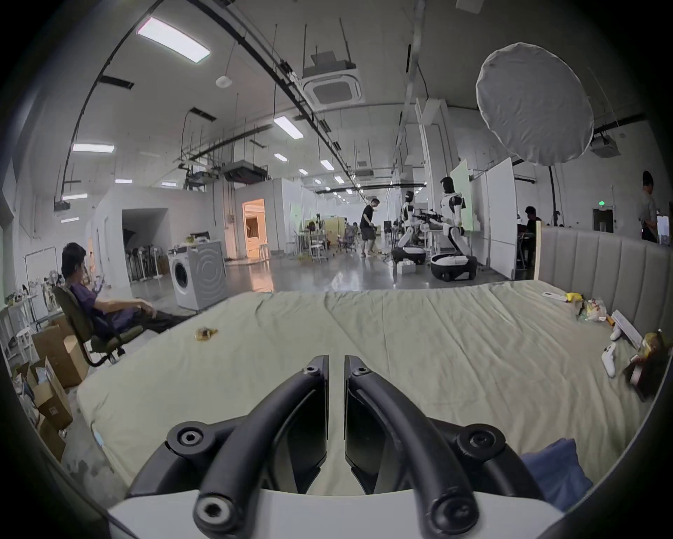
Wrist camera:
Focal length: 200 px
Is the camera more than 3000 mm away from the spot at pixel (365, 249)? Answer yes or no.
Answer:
yes
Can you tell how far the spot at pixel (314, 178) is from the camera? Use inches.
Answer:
approx. 296.0 in
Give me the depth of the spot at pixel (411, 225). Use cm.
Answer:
approx. 379.1 cm
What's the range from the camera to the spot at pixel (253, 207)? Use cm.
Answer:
approx. 702.8 cm
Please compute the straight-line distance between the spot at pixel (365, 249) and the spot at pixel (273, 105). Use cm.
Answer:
approx. 523.6 cm
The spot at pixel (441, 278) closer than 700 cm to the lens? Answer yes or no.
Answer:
yes
